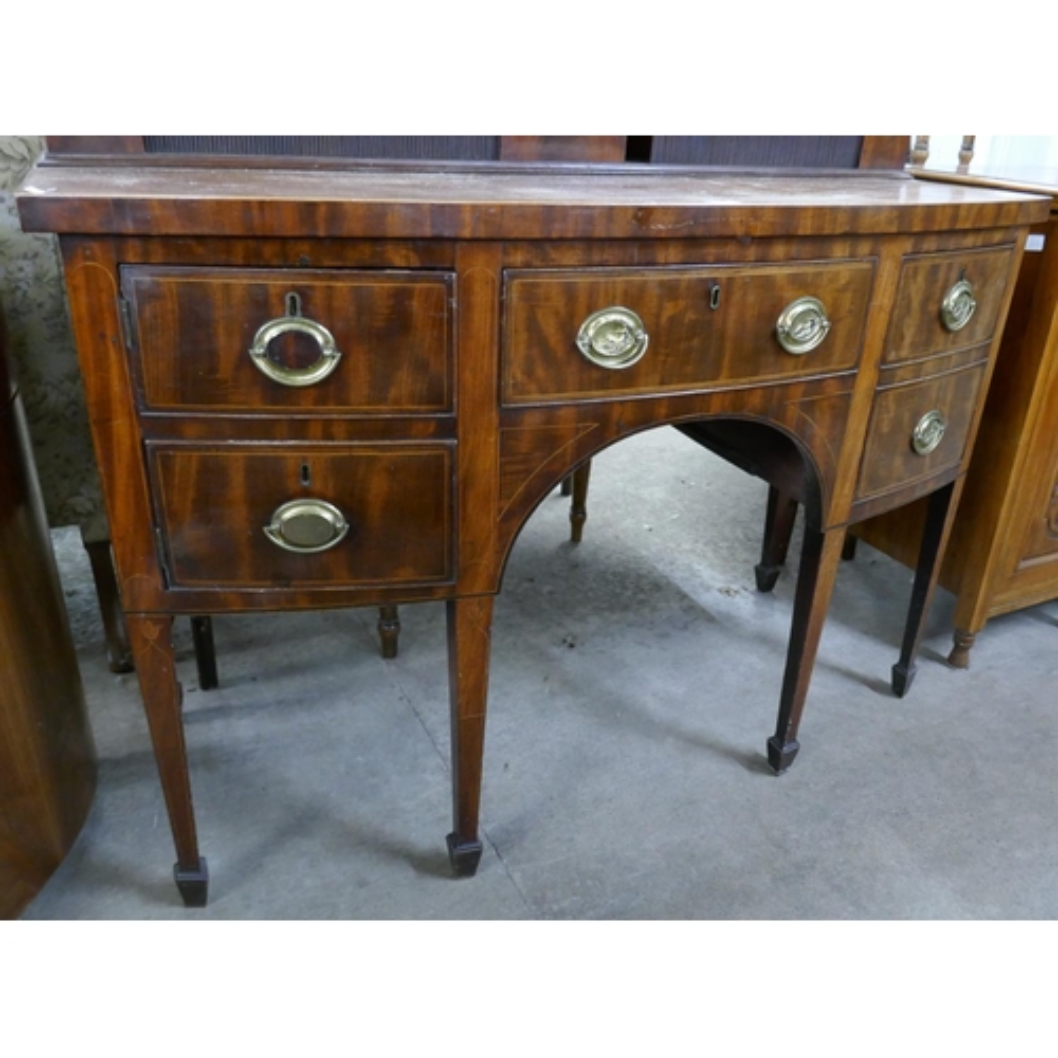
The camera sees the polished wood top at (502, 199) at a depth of 6.0 ft.
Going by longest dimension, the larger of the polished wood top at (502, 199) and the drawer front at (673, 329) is the polished wood top.
